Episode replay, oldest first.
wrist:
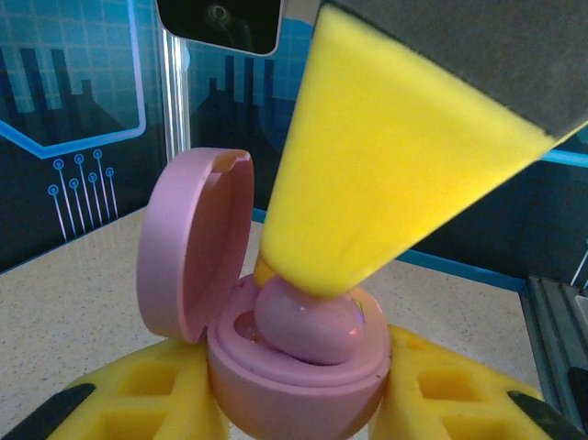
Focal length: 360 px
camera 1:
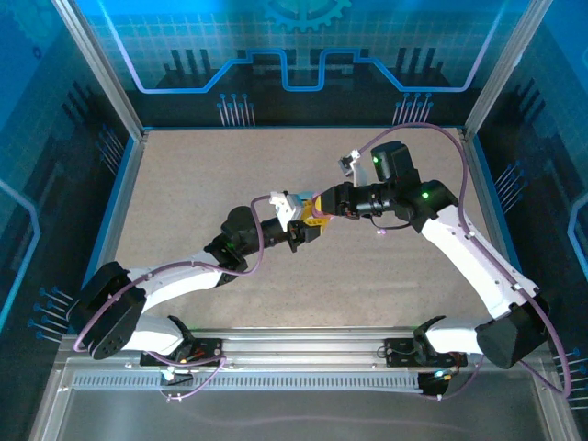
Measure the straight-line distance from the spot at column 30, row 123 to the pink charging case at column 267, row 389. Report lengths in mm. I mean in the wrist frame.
629
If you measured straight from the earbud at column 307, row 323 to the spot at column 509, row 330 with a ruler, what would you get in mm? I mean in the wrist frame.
528
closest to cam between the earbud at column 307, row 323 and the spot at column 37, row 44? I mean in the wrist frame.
earbud at column 307, row 323
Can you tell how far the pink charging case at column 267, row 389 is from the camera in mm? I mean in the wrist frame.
58
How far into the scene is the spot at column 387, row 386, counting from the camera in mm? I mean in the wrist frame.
65
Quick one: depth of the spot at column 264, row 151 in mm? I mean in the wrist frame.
734
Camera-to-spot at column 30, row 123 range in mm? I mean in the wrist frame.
524
